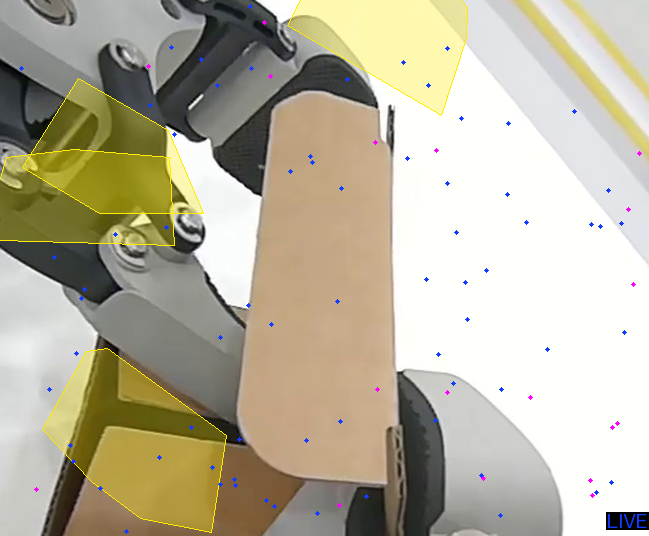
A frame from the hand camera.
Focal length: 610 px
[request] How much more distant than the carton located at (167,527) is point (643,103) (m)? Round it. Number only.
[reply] 1.84
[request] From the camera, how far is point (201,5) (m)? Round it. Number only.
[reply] 0.17
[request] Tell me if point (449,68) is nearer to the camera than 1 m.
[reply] yes
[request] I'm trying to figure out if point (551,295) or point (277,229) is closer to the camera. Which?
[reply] point (277,229)
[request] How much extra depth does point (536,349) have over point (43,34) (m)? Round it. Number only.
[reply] 0.21
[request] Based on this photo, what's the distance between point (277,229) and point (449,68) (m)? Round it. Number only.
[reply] 0.39
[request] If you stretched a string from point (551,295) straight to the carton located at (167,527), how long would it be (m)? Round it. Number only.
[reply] 0.30
